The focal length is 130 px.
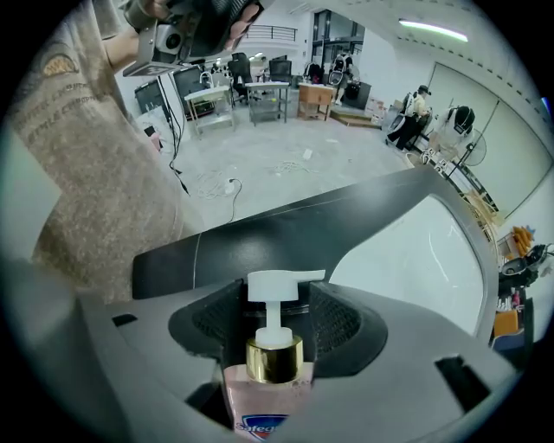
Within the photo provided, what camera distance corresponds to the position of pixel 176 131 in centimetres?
177.8

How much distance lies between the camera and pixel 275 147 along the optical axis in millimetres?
1710

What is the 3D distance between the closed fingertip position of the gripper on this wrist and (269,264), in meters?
0.025

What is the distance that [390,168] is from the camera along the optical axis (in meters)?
1.643

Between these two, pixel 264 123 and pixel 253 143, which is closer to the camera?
pixel 253 143

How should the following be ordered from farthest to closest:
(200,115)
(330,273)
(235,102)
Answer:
(235,102) > (200,115) > (330,273)

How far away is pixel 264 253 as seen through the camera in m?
0.138

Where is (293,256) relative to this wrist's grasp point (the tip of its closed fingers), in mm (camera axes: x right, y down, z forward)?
(25, -12, 29)

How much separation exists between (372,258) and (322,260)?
6.8 cm

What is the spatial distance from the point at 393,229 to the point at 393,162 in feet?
8.912

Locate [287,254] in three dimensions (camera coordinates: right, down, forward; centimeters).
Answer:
(1.2, 3.9, 13.7)

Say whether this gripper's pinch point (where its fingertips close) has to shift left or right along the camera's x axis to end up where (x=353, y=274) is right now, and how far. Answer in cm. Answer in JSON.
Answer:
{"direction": "right", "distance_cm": 9.1}

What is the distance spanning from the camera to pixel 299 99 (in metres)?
2.296

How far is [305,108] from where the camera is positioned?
232.2 centimetres

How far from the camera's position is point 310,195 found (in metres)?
1.234

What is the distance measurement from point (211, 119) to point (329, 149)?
2125 mm

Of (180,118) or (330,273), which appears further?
(180,118)

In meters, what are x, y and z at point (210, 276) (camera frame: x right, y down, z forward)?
(-0.072, 0.064, 0.128)

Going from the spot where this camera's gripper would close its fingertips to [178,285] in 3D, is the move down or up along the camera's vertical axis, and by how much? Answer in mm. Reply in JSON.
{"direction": "down", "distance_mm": 26}

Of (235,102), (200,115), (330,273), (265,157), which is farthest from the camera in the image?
(235,102)

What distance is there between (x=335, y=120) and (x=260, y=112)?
75.38 inches

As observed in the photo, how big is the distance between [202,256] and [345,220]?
0.184 m

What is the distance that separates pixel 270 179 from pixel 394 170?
204.7 centimetres

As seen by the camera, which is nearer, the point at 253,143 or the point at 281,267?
the point at 281,267

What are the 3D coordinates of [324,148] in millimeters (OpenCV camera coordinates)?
(724, -1063, 1775)

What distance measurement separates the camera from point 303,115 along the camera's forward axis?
248.1 cm

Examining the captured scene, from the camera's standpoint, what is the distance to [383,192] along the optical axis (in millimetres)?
194
